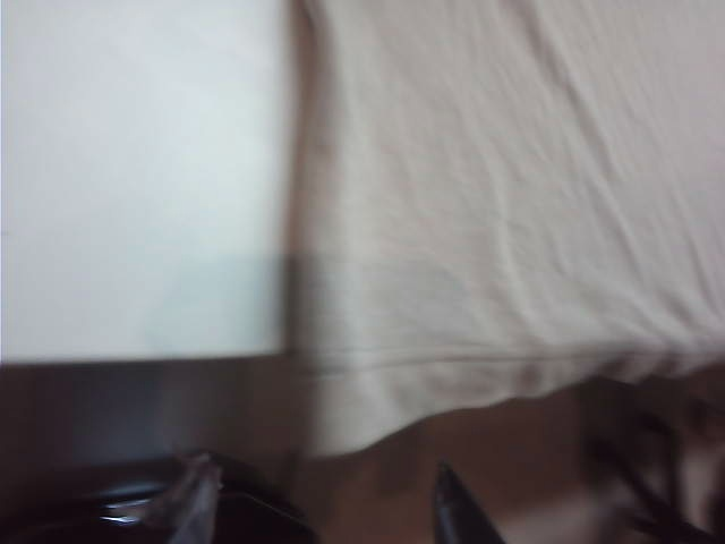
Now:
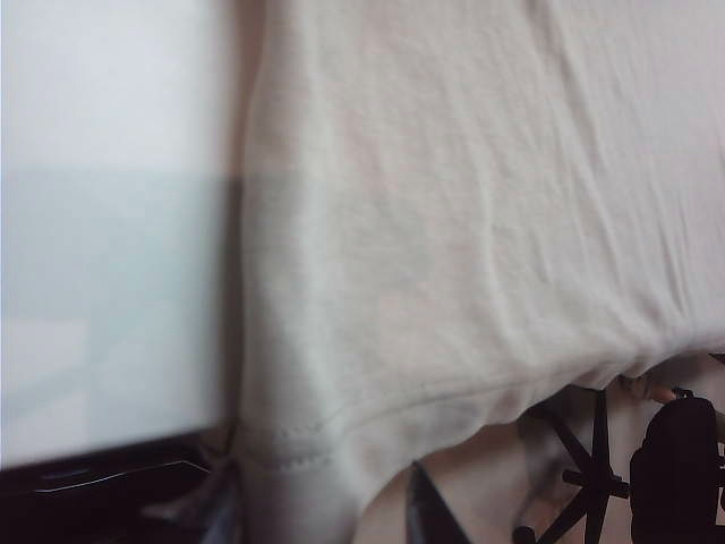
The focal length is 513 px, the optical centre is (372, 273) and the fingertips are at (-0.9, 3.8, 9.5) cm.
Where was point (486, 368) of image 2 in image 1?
[505, 340]
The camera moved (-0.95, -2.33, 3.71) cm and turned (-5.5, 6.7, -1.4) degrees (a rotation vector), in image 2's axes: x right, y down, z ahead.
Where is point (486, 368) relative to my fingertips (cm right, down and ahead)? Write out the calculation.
Match in image 1: (505, 340)
Lens distortion: small
With the camera's turn undone = (505, 340) rotated by (5.5, -6.7, 1.4) degrees = (441, 292)
Parallax in y = 292 - 368 = -76 px
Pixels from centre = 292 - 273 = 19 px
Depth = (focal length * move down - pixels from centre * move ahead) / parallax = (513 * (-2.33) - 19 * 3.71) / (-76) = (-1195.29 - 70.49) / (-76) = -1265.78 / (-76) = 16.7 cm
Right of the camera = (x - centre x) * depth / focal length = (486 - 372) * 16.7 / 513 = 3.7 cm
Down from the camera = (y - centre y) * depth / focal length = (368 - 273) * 16.7 / 513 = 3.1 cm
From the fingertips = (right, down, depth) - fingertips = (3.7, 3.1, 16.7) - (-0.9, 3.8, 9.5) = (4.6, -0.7, 7.2) cm
Would the fingertips close on that exact spot? no
